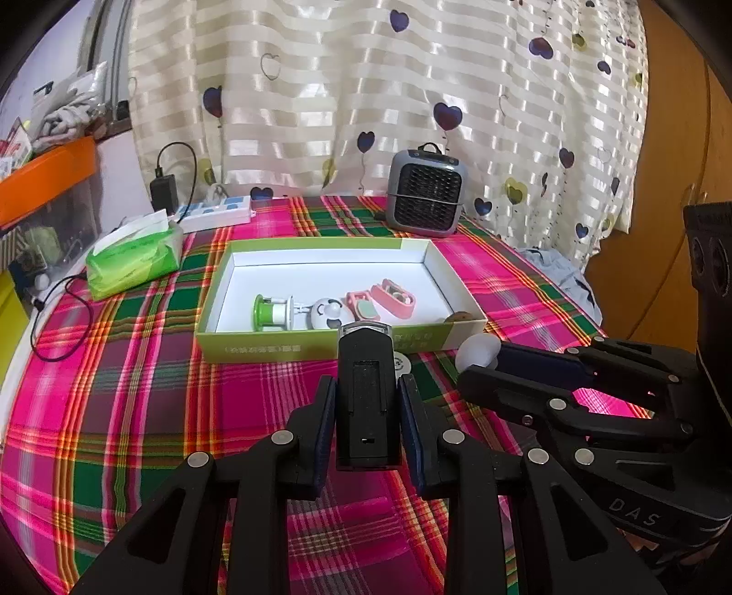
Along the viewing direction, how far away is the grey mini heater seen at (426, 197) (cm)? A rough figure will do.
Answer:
39 centimeters
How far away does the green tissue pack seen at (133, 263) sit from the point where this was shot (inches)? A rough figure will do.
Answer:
10 inches
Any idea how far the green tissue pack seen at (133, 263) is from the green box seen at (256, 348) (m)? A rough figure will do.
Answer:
0.22 meters
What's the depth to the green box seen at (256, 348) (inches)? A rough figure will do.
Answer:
8 inches
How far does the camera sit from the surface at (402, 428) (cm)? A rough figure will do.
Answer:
10 centimeters
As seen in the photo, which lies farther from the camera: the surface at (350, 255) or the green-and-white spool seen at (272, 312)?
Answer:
the surface at (350, 255)
